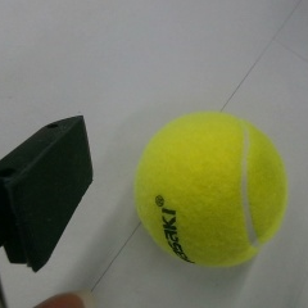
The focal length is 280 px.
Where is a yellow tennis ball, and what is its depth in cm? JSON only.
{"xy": [212, 189], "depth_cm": 9.4}
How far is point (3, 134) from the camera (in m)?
0.145
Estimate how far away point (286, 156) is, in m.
0.181
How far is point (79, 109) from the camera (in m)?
0.160
